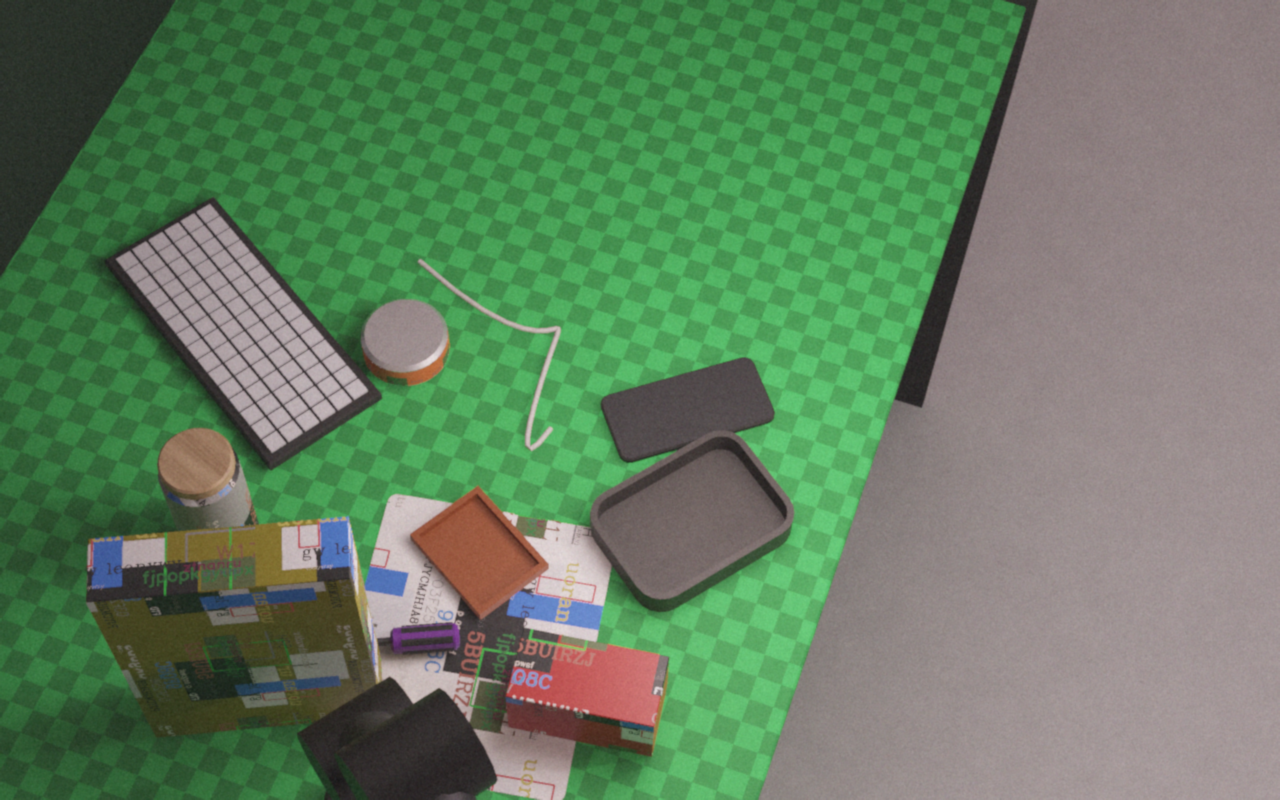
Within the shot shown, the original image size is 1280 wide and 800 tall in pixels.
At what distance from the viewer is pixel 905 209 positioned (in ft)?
6.790

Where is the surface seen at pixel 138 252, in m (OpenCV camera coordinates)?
(-0.506, -0.149, 2.001)

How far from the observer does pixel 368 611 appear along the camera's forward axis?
168.6 centimetres

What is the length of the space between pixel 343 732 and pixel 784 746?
124.6 cm

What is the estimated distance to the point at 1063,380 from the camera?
300.1 cm

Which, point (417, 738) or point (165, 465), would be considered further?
point (165, 465)

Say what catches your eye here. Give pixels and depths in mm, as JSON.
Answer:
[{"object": "tray", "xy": [691, 520], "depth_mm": 1874}, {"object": "box", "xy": [587, 691], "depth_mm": 1710}]

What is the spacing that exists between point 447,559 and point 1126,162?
1.759 m

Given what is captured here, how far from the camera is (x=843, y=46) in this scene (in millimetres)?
2181

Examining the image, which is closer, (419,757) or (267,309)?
(419,757)

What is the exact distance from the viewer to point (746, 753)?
1761mm

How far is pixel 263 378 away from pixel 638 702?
512 millimetres

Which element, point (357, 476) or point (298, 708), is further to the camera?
point (357, 476)

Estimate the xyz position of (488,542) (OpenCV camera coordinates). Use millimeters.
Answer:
(-142, 134, 1858)

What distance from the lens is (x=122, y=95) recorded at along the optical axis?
2125 millimetres

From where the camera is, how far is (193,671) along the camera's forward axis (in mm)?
1642

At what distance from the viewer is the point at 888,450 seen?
2.933 m

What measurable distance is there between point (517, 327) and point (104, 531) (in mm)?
444
